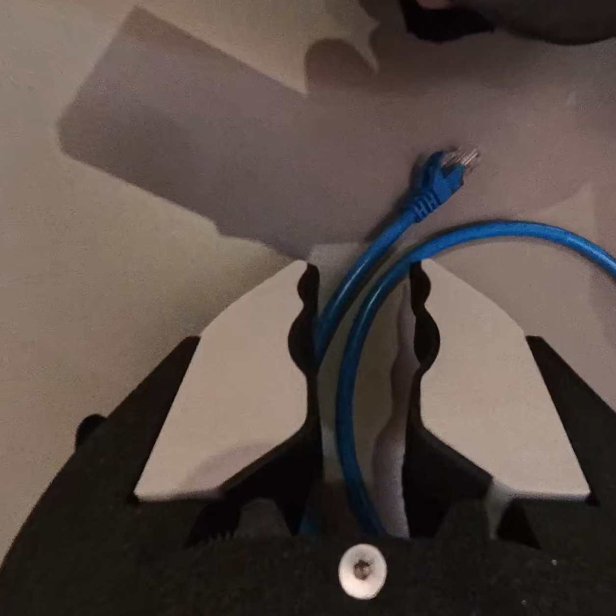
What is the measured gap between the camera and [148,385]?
0.09 m

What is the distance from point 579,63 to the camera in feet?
0.56

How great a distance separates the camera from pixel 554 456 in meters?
0.06

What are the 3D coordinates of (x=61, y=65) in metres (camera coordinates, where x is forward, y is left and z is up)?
(0.145, 0.080, 0.082)

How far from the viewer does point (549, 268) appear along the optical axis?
0.522ft

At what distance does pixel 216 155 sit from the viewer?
5.85 inches

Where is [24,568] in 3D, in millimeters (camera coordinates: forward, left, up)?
(61, 36, -35)

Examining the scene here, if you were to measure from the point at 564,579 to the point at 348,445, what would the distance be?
9.6 cm

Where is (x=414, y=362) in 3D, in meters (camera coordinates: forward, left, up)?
(0.149, -0.043, -0.021)

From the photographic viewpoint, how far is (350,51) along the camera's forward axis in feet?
0.52

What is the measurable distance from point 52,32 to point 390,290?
0.476 ft

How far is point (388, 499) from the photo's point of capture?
14.4cm

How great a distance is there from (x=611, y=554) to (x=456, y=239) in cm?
11.9

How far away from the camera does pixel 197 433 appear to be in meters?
0.07

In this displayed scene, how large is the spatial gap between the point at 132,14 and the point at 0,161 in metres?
0.07

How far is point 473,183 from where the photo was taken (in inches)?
6.25
